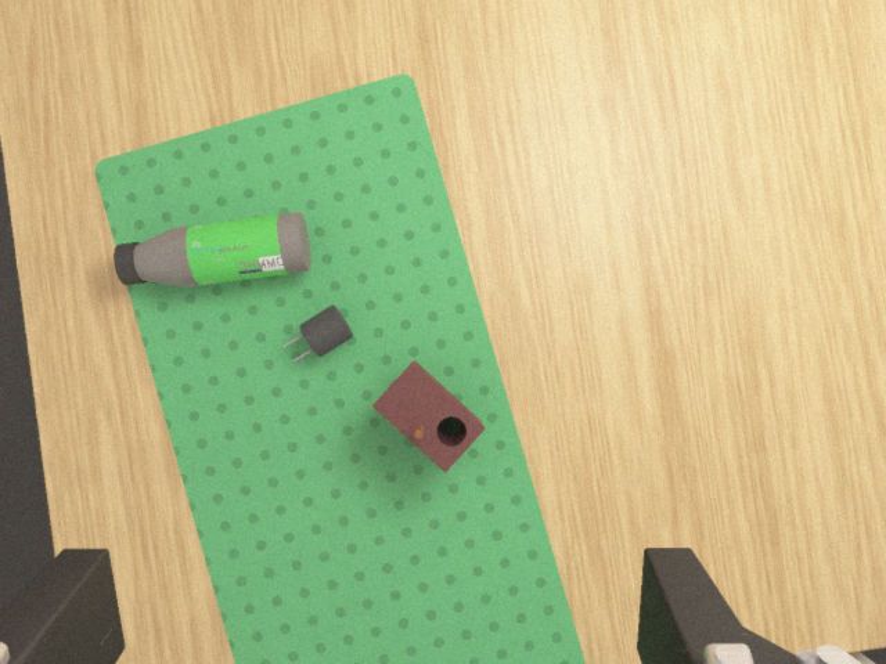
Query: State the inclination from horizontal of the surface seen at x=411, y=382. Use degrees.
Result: 0
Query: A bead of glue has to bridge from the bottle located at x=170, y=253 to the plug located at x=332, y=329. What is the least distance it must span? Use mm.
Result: 29
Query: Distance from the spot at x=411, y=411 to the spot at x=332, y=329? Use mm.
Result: 88
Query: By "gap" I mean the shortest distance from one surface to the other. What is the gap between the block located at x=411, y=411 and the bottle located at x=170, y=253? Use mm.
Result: 100
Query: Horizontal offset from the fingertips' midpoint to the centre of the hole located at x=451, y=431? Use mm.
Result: 23
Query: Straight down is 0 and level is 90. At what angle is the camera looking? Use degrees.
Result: 1
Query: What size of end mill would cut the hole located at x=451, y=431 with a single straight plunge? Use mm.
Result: 20
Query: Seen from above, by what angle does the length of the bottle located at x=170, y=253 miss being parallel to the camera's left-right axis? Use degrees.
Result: 7
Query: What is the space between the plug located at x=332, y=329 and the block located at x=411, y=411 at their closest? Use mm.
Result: 45
